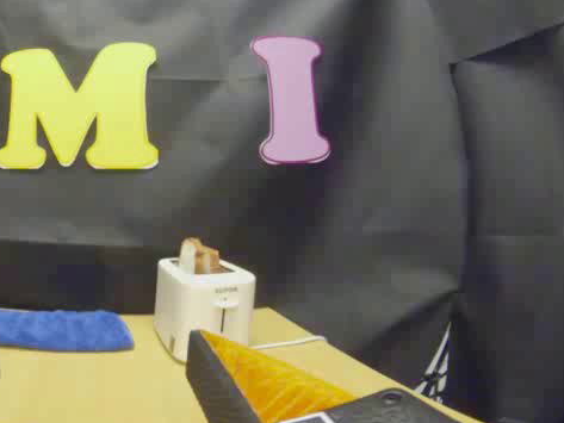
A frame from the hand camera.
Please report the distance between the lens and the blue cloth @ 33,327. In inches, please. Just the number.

21.0

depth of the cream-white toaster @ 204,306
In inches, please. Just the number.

20.9

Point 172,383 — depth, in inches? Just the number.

18.9

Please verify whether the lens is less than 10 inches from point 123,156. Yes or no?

no

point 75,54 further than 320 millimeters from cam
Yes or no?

yes

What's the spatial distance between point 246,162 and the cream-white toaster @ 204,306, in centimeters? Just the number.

34.5

